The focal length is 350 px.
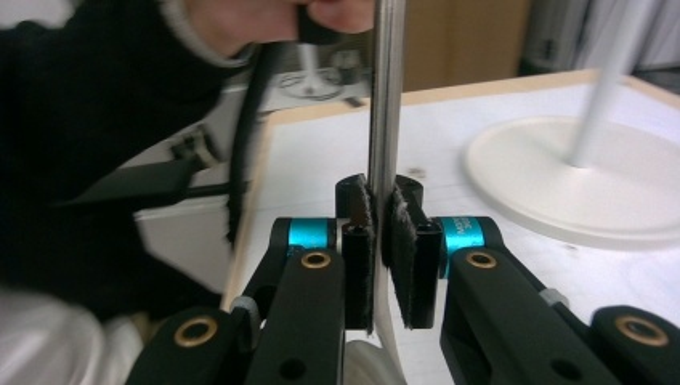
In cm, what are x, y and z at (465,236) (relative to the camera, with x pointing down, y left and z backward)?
(1.0, -2.9, -7.9)

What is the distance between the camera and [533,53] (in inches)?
86.58

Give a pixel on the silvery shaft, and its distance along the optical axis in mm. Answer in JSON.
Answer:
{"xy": [385, 103], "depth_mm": 89}

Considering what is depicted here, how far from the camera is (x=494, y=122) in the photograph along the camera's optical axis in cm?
44.4

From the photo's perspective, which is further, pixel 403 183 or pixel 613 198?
pixel 613 198

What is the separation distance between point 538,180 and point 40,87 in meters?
0.401

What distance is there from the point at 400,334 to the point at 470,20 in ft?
6.172

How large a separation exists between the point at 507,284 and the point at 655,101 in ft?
1.802

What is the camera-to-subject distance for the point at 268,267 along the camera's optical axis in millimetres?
76

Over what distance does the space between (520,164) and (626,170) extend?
0.088 metres

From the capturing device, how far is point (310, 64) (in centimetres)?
250.9

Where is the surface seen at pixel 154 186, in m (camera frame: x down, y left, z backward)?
(-0.005, 0.199, -0.373)

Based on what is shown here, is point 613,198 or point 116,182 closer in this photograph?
point 613,198

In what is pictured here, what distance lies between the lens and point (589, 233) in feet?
0.862

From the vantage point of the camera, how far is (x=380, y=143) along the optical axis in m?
0.093

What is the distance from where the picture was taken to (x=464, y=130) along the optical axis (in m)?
0.437

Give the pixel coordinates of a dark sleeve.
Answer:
(89,151)

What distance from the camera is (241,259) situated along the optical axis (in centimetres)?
30.0
